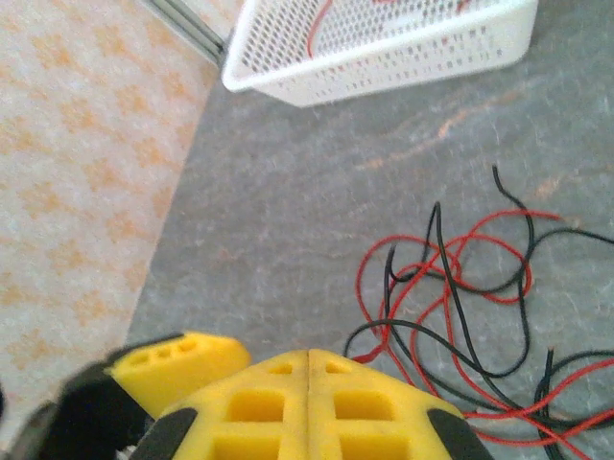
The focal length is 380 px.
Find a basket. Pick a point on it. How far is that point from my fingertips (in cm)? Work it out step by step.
Where the fingertips would meet: pixel (312, 367), depth ~ 9.3 cm
Basket: pixel (367, 45), depth ~ 31.8 cm
Ahead = object depth - fingertip depth = 31.8 - 9.3 = 22.5 cm
Right of the fingertips ~ 4.8 cm
Down from the fingertips ~ -19.0 cm
Straight-line distance = sqrt(ahead**2 + right**2 + down**2) = sqrt(22.5**2 + 4.8**2 + (-19.0)**2) = 29.8 cm
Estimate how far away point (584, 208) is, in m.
0.278
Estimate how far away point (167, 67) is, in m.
0.697
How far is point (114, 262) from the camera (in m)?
0.639
